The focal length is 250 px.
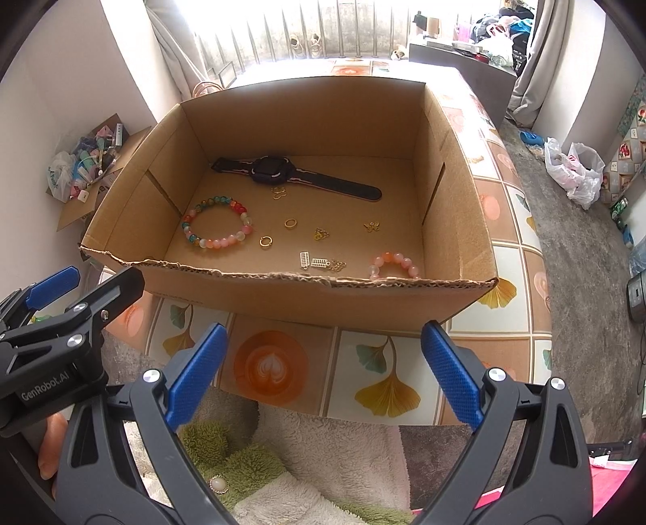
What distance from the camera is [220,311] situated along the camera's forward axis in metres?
0.230

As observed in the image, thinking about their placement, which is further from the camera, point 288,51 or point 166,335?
point 288,51

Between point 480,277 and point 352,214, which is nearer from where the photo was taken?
point 480,277

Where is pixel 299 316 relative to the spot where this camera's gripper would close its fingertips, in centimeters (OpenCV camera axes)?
(-2.2, 0.8, 6.1)

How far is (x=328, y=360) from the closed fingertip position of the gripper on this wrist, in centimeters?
8.5

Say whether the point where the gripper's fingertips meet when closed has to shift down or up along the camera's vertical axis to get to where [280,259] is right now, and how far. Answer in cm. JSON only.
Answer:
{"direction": "up", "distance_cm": 3.6}

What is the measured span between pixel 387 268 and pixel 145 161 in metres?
0.301

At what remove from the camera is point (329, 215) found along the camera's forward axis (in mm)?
287

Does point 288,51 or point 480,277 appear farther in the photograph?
point 288,51

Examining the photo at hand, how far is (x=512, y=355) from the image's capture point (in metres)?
0.165

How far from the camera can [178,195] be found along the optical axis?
0.290m

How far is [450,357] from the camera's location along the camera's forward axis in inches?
3.32

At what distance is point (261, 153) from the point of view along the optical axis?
33.0cm

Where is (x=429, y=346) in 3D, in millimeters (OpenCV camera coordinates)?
(48, 41, 104)

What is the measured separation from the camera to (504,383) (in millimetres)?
62

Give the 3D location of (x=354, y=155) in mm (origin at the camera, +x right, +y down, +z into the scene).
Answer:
(39, -143, 320)

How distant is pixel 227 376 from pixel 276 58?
2.218 meters

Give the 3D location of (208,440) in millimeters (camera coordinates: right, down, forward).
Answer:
(-104, 159, 157)

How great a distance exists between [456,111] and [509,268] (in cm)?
30.0

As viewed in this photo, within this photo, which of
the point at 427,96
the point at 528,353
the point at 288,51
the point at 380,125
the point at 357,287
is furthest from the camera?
the point at 288,51

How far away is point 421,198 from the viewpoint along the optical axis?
27.1cm

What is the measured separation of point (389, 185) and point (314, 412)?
10.51 inches

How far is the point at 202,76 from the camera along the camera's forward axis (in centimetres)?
87.1

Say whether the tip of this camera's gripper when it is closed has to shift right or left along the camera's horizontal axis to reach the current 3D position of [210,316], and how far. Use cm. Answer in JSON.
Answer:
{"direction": "left", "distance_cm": 12.0}

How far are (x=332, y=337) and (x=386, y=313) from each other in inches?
2.77

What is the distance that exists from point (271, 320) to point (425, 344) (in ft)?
0.482

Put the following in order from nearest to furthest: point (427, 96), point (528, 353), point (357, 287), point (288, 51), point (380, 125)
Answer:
point (357, 287), point (528, 353), point (427, 96), point (380, 125), point (288, 51)
